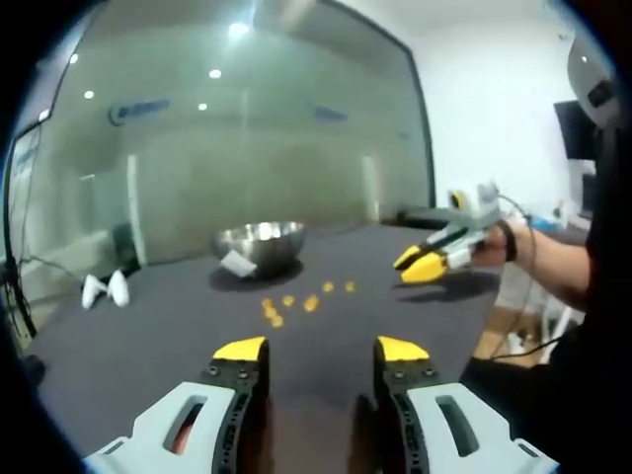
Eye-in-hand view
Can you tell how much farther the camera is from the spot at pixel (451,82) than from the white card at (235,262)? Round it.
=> Approx. 84 centimetres
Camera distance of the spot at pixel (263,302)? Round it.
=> Approx. 30 centimetres
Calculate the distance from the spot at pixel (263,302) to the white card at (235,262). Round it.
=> Approx. 9 centimetres
